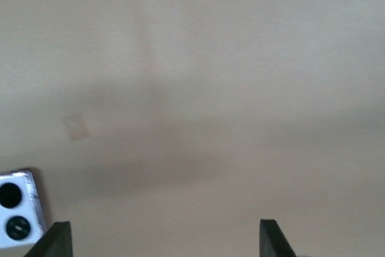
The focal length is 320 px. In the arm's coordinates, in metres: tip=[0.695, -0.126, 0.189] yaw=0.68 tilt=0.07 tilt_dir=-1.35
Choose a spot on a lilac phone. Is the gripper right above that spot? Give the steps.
Lilac phone: at (4, 209)
Where the gripper would land: (184, 134)
Error right in the picture ≈ -0.208 m
Error up in the picture ≈ -0.082 m
Picture right, in the arm's axes = (cos(yaw), sin(yaw)) = (cos(0.68), sin(0.68)) = (0.778, 0.629)
Picture up, in the arm's axes = (-sin(yaw), cos(yaw)) = (-0.629, 0.778)
Move = error right × picture right + error up × picture up = -0.208 × (0.778, 0.629) + (-0.082) × (-0.629, 0.778) = (-0.110, -0.195) m
Target = tip + move = (0.695, -0.126) + (-0.110, -0.195) = (0.585, -0.321) m
Length of the move = √((-0.110)² + (-0.195)²) = 0.224 m
Lined up (within 0.02 m)? 0.224 ≥ 0.02, so no
